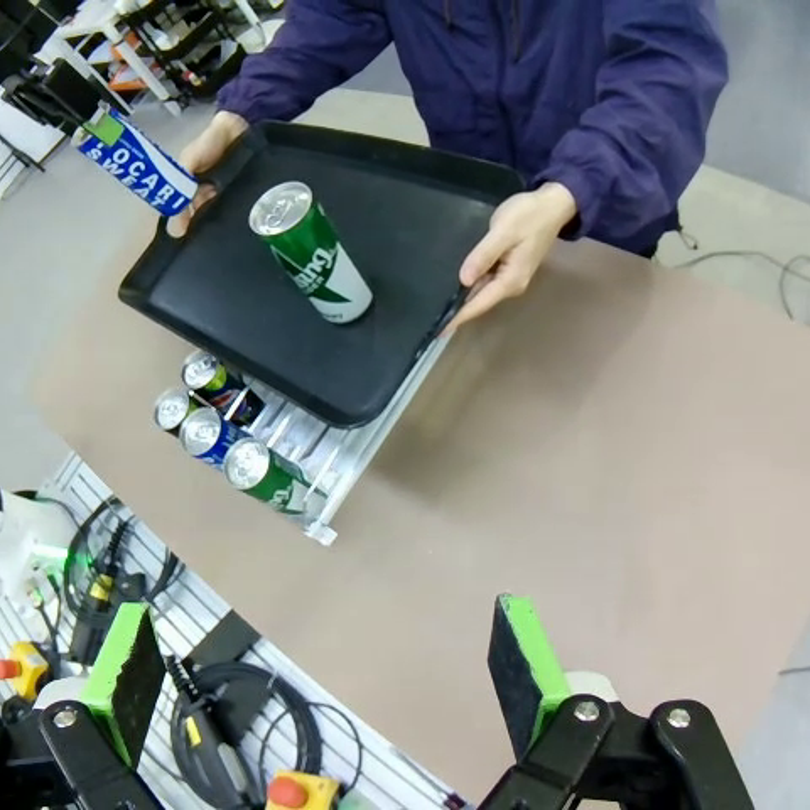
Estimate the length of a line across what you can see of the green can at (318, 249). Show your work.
Real size ≈ 5.1 cm
Endpoints: (288, 273), (336, 236)
Apparent size = sqrt((336 - 288)^2 + (273 - 236)^2) = 61 px
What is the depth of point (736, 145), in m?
1.59
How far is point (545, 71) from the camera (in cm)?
60.1
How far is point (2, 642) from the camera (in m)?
1.03
